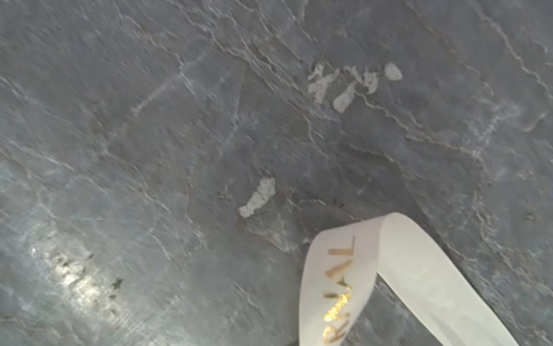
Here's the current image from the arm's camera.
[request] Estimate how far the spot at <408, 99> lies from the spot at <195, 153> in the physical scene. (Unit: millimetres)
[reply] About 85 mm apart.
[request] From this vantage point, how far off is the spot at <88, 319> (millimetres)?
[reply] 142 mm.
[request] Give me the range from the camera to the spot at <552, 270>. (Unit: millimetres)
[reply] About 171 mm.
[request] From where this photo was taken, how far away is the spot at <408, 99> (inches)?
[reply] It's 6.0 in away.
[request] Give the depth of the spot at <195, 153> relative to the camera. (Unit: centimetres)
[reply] It's roughly 14.3 cm from the lens.
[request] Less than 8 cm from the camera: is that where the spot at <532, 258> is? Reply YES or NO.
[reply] NO
